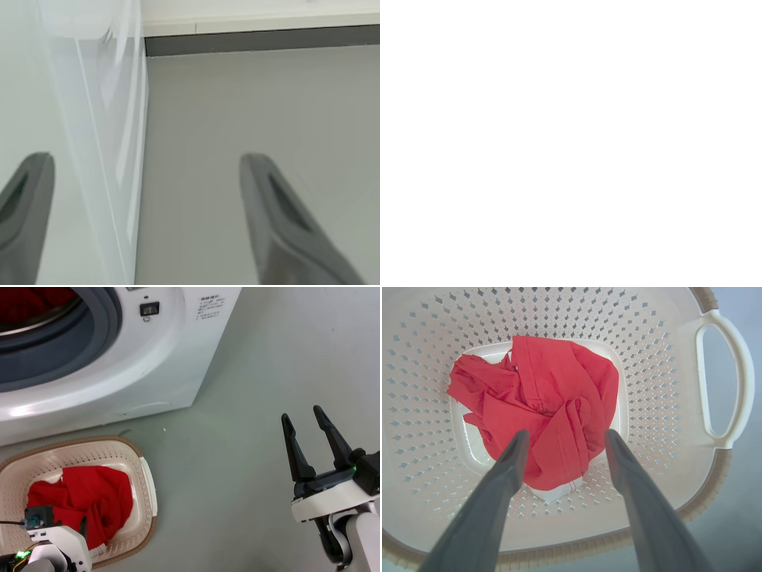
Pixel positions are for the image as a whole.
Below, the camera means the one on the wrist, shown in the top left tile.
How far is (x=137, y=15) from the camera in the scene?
2.345 ft

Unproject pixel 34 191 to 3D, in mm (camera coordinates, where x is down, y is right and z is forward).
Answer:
(10, -32, 93)

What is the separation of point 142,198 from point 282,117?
28.3 cm

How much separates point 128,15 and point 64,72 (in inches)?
14.08

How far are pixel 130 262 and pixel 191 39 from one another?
53.6cm

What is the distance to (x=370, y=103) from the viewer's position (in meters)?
0.830

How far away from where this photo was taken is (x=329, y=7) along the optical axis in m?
0.889

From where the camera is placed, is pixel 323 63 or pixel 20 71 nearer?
pixel 20 71

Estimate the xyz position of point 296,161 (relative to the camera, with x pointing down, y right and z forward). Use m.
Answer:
(0.029, 0.158, 0.736)

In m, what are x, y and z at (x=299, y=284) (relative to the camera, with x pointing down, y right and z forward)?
(0.025, 0.019, 0.085)

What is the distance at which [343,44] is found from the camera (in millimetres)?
950

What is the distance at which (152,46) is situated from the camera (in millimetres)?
952

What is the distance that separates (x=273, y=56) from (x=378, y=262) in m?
0.464

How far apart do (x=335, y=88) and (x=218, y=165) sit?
27.9 cm

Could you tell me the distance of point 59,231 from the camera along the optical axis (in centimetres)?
35.0

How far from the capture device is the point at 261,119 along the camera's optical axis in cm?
81.0

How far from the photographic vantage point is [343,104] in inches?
32.77

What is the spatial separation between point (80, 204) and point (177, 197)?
1.199 feet

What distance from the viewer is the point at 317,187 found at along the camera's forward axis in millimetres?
698
